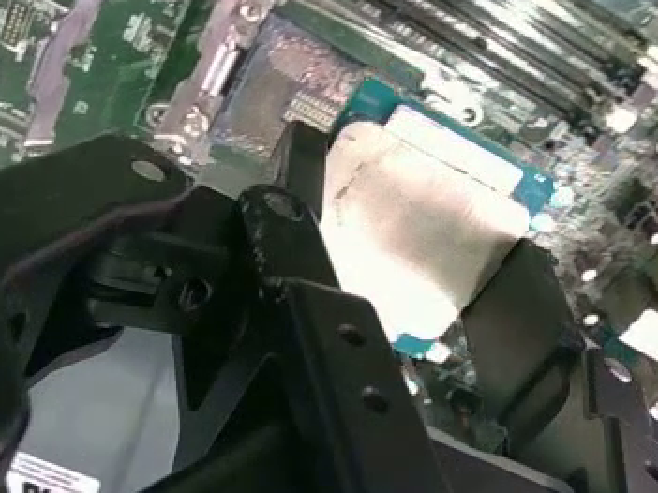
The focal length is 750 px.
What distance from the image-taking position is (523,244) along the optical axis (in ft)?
0.496

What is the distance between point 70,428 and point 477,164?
15.4 cm

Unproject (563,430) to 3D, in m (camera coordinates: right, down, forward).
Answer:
(0.036, 0.028, 0.112)

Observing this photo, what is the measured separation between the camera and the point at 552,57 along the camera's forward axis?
247 millimetres

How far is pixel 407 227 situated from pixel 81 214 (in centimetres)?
7.4

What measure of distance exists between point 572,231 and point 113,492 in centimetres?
18.8

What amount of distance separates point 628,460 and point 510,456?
0.105 feet

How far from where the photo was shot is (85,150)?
106 millimetres

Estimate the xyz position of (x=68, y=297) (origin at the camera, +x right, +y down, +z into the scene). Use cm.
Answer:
(-3.5, 0.7, 10.2)

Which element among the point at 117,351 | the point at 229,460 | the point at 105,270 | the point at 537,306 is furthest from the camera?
the point at 117,351

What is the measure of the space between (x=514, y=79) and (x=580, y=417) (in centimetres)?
16.8

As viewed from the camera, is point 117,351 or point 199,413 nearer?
point 199,413

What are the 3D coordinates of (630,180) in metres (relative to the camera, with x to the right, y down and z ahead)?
(0.112, -0.024, 0.271)

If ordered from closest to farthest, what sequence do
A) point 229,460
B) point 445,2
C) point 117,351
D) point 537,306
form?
1. point 229,460
2. point 537,306
3. point 445,2
4. point 117,351

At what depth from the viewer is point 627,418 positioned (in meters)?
0.109

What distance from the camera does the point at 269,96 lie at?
259 millimetres

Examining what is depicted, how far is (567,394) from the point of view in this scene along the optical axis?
0.119 metres

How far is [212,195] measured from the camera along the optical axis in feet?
0.399

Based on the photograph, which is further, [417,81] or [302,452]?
[417,81]

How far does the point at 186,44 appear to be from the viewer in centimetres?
25.4

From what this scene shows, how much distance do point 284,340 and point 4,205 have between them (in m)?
0.037

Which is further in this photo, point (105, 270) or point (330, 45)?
point (330, 45)

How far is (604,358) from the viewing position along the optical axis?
0.124 meters
